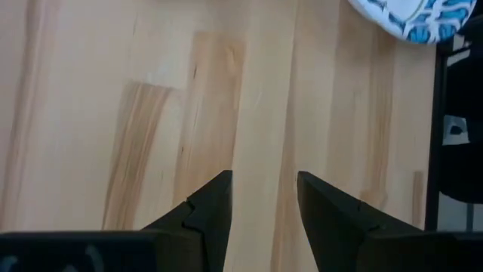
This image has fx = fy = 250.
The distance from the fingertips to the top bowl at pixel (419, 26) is 0.22 m.
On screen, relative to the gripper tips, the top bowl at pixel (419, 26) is higher.
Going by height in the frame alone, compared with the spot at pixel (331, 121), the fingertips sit lower.
